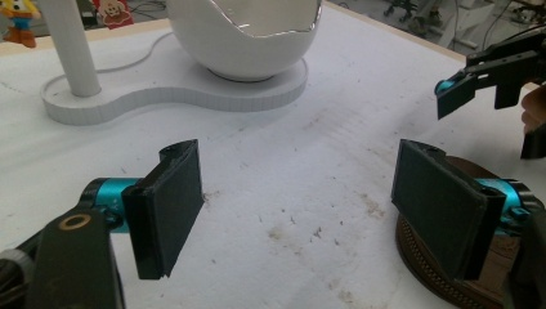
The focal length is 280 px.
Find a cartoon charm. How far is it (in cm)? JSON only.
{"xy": [116, 16], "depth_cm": 17.8}
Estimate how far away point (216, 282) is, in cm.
14.4
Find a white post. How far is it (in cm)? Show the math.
Location: (71, 41)
Edges: (57, 51), (86, 41)
Size in pixels = √((86 - 57)² + (51 - 41)²) = 31 px
Physical size ≈ 2.0 cm
Distance from the camera = focal length · physical size / size in pixels = 280 · 2.0 / 31 = 18.1 cm
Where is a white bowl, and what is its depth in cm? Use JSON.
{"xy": [247, 37], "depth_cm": 21.1}
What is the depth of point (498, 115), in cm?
34.0
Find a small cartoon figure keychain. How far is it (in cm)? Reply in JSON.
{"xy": [17, 35], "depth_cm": 14.8}
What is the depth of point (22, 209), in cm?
15.5
